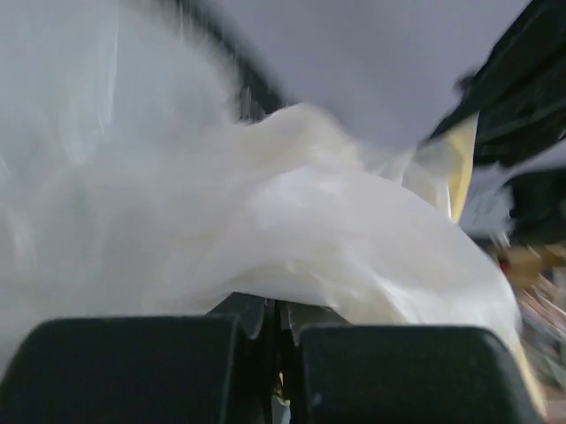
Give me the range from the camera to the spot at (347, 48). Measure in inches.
27.1 in
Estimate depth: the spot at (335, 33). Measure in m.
0.674 m
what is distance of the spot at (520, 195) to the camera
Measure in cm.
46.1 cm
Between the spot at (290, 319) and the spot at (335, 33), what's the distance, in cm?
71.7 cm
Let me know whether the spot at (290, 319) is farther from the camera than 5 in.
no
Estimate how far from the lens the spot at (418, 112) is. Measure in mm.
743 mm
